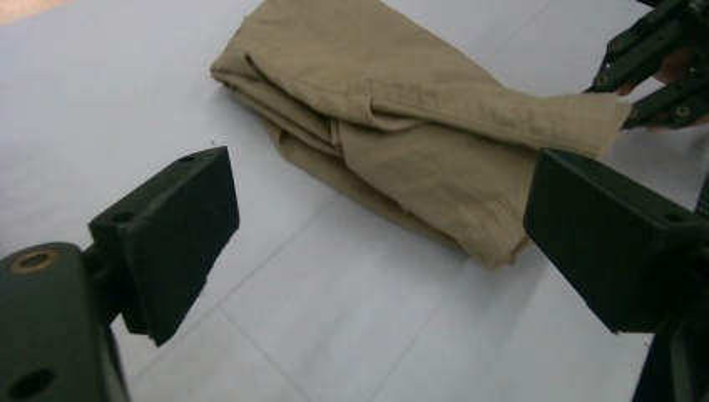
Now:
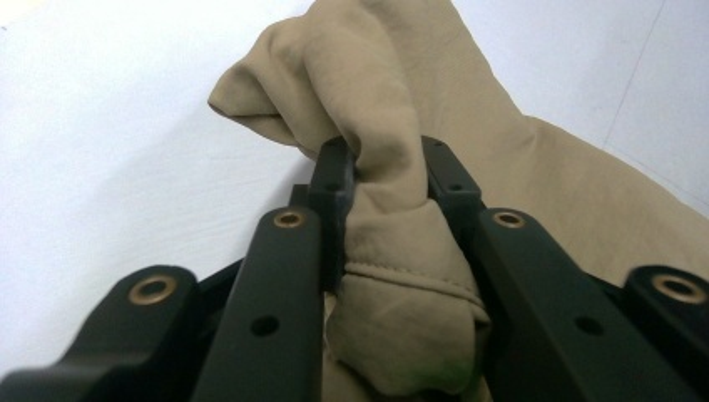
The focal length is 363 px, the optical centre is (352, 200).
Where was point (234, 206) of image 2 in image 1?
hidden
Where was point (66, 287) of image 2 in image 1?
[155, 76]
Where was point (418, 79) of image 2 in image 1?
out of view
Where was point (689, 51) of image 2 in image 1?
[563, 26]
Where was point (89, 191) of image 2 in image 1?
[174, 43]
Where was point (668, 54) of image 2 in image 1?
[547, 26]
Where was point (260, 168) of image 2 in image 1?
hidden
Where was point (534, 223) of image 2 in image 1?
on the gripper
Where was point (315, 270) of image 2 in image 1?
on the gripper
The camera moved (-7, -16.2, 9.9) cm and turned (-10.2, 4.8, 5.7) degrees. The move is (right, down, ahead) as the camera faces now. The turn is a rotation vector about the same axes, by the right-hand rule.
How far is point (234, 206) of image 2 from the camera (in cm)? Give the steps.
Same point in image 1: hidden, so can't triangulate
Estimated depth ≈ 17.0 cm
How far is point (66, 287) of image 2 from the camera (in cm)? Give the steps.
Same point in image 1: (155, 76)
Lens distortion: small
Corrected for the turn = (155, 76) rotated by (10.2, -4.8, -5.7) degrees = (79, 14)
Shift in y = 14 - 287 = -273 px
Pixels from centre = 14 - 200 = -186 px
Depth = (focal length × move down - pixels from centre × move ahead) / shift = (363 × (-16.2) - (-186) × 9.9) / (-273) = (-5880.6 - (-1841.4)) / (-273) = -4039.2 / (-273) = 14.8 cm
